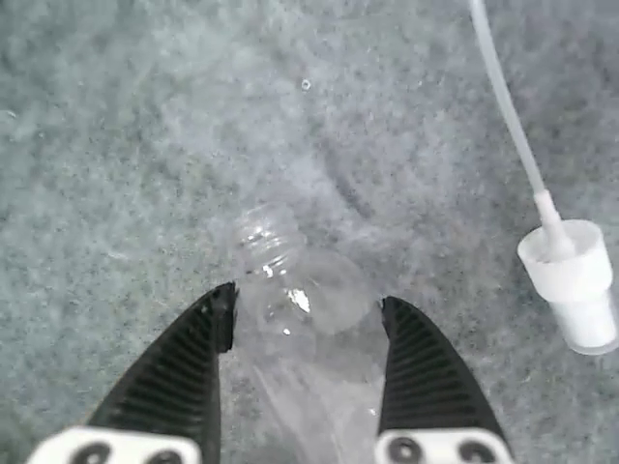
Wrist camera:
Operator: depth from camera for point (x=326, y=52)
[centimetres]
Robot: 14.0 centimetres
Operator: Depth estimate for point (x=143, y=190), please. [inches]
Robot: 5.8 inches
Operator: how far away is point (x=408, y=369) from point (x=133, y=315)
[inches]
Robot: 4.0 inches
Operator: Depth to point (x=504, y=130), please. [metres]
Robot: 0.145 metres
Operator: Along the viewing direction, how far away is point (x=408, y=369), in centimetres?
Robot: 10.3 centimetres
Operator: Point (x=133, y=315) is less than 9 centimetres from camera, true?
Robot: no
